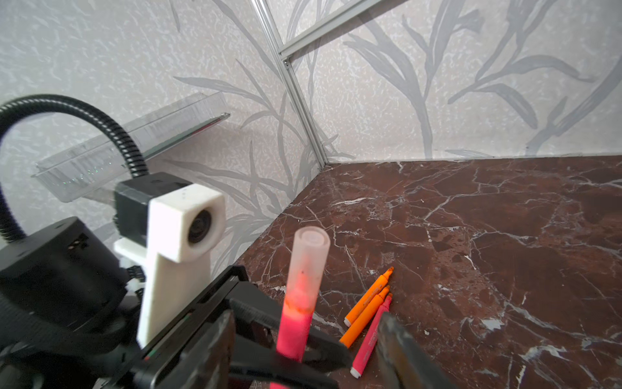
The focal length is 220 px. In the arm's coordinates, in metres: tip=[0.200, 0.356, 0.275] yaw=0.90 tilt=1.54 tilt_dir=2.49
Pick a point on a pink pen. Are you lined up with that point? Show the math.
Pink pen: pixel (293, 331)
Going straight down, the gripper lands: below the picture
Offset right in the picture ≈ -0.009 m
Offset up in the picture ≈ 0.005 m
Picture right, in the arm's axes = (cos(yaw), sin(yaw)) = (cos(0.90), sin(0.90)) = (0.622, 0.783)
Picture up, in the arm's axes = (-sin(yaw), cos(yaw)) = (-0.783, 0.622)
Move = offset right * picture right + offset up * picture up = -0.009 * (0.622, 0.783) + 0.005 * (-0.783, 0.622) = (-0.010, -0.004) m
Target = tip + move = (0.200, 0.356) + (-0.010, -0.004) = (0.190, 0.352) m
Distance to move = sqrt((-0.010)^2 + (-0.004)^2) = 0.011 m
Lined up (within 0.02 m)? 0.011 < 0.02, so yes
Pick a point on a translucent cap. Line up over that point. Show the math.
Translucent cap: pixel (308, 259)
Going straight down, the gripper lands: below the picture
Offset right in the picture ≈ 0.013 m
Offset up in the picture ≈ 0.011 m
Picture right, in the arm's axes = (cos(yaw), sin(yaw)) = (cos(0.90), sin(0.90)) = (0.622, 0.783)
Picture up, in the arm's axes = (-sin(yaw), cos(yaw)) = (-0.783, 0.622)
Move = offset right * picture right + offset up * picture up = 0.013 * (0.622, 0.783) + 0.011 * (-0.783, 0.622) = (-0.001, 0.017) m
Target = tip + move = (0.200, 0.356) + (-0.001, 0.017) = (0.199, 0.373) m
Distance to move = sqrt((-0.001)^2 + 0.017^2) = 0.017 m
Lined up before moving (within 0.02 m)? 0.017 < 0.02, so yes
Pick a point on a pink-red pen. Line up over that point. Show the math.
Pink-red pen: pixel (370, 339)
Going straight down, the gripper lands: below the picture
Offset right in the picture ≈ -0.009 m
Offset up in the picture ≈ 0.122 m
Picture right, in the arm's axes = (cos(yaw), sin(yaw)) = (cos(0.90), sin(0.90)) = (0.622, 0.783)
Picture up, in the arm's axes = (-sin(yaw), cos(yaw)) = (-0.783, 0.622)
Move = offset right * picture right + offset up * picture up = -0.009 * (0.622, 0.783) + 0.122 * (-0.783, 0.622) = (-0.101, 0.069) m
Target = tip + move = (0.200, 0.356) + (-0.101, 0.069) = (0.099, 0.425) m
Distance to move = sqrt((-0.101)^2 + 0.069^2) = 0.122 m
Lined up before moving (within 0.02 m)? 0.122 >= 0.02, so no
